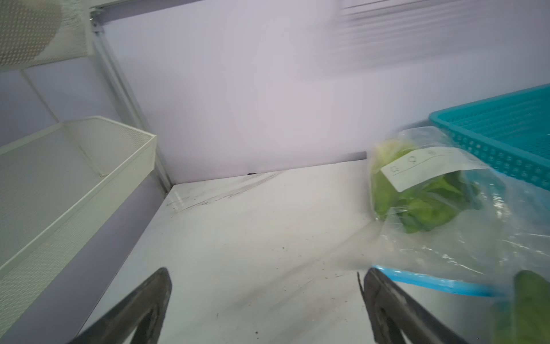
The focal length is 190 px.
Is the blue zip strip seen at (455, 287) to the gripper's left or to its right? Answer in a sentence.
To center on the blue zip strip seen at (455, 287), the arm must translate right.
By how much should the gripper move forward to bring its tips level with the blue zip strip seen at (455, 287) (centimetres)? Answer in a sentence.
The approach-axis offset between the TCP and the blue zip strip seen at (455, 287) is 6.3 centimetres.
